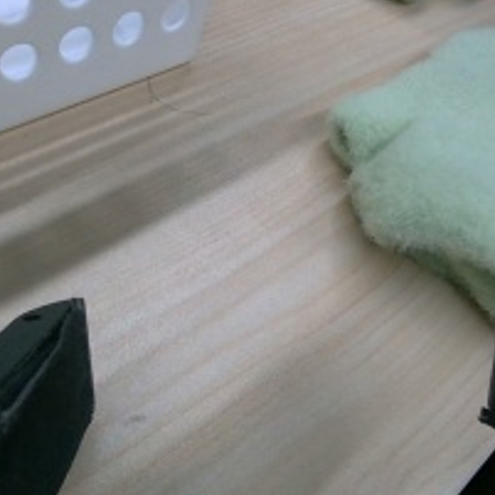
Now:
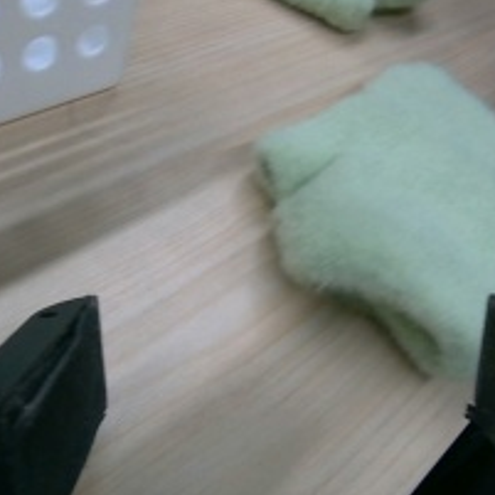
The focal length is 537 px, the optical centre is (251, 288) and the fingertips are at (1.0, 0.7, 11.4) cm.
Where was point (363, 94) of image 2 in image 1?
[431, 61]
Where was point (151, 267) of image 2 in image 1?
[237, 231]
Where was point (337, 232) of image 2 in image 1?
[419, 192]
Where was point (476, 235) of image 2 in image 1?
out of view
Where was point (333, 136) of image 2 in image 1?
[406, 102]
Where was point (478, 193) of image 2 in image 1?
out of view
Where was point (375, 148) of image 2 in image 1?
[448, 113]
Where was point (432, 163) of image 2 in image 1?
out of view
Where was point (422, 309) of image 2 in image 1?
out of view
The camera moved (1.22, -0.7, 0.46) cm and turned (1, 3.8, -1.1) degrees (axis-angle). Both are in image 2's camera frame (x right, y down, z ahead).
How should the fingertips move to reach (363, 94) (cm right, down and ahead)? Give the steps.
Same point in image 1: (431, 61)
Lens distortion: small
Without the rotation = (431, 61) rotated by (-1, -3.8, 1.1) degrees = (395, 79)
Parallax in x = 395 - 363 = 32 px
Pixels from centre = 395 - 251 = 144 px
Depth = (focal length · move right - pixels from centre · move ahead) / parallax = (537 · 1.22 - 144 · 0.46) / 32 = (655.14 - 66.24) / 32 = 588.9 / 32 = 18.4 cm
Right of the camera = (x - centre x) · depth / focal length = (363 - 251) · 18.4 / 537 = 3.8 cm
Down from the camera = (y - centre y) · depth / focal length = (94 - 288) · 18.4 / 537 = -6.6 cm
From the fingertips = (right, down, depth) - fingertips = (3.8, -6.6, 18.4) - (1.0, 0.7, 11.4) = (2.8, -7.3, 7.0) cm
Is that point where the fingertips would close? no
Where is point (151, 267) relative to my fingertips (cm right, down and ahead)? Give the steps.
Same point in image 1: (237, 231)
Lens distortion: small
Without the rotation = (237, 231) rotated by (-1, -3.8, 1.1) degrees = (202, 240)
Parallax in x = 202 - 151 = 51 px
Pixels from centre = 202 - 251 = -49 px
Depth = (focal length · move right - pixels from centre · move ahead) / parallax = (537 · 1.22 - (-49) · 0.46) / 51 = (655.14 - (-22.54)) / 51 = 677.68 / 51 = 13.3 cm
Right of the camera = (x - centre x) · depth / focal length = (151 - 251) · 13.3 / 537 = -2.5 cm
Down from the camera = (y - centre y) · depth / focal length = (267 - 288) · 13.3 / 537 = -0.5 cm
From the fingertips = (right, down, depth) - fingertips = (-2.5, -0.5, 13.3) - (1.0, 0.7, 11.4) = (-3.5, -1.2, 1.9) cm
Is that point where the fingertips would close? no
